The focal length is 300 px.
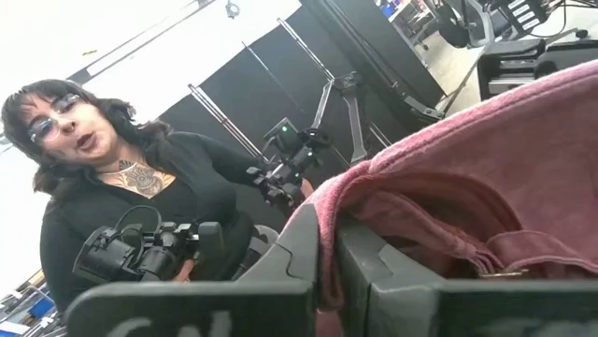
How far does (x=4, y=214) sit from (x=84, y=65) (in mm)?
1216

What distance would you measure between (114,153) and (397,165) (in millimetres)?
801

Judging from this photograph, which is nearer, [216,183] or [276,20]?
[216,183]

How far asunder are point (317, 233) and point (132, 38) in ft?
8.579

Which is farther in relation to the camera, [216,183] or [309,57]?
[309,57]

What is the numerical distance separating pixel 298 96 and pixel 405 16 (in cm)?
140.9

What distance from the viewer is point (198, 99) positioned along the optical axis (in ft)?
7.427

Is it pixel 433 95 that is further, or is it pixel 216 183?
pixel 433 95

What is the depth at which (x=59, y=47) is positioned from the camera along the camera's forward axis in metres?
2.029

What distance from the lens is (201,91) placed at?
2.294 metres

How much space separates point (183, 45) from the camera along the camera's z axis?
7.551ft

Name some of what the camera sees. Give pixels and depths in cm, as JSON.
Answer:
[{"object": "maroon hat", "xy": [321, 211], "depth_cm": 9.0}, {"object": "person", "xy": [113, 187], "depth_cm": 72.9}]

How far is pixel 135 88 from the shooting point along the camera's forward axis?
215.7cm

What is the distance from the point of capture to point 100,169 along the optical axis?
0.733m

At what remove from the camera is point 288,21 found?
8.328ft

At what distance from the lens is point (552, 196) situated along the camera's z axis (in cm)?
13.7

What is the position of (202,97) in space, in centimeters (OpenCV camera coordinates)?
(-72.7, -54.1, 227.4)

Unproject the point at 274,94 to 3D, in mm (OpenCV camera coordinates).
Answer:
(-200, -616, 2470)
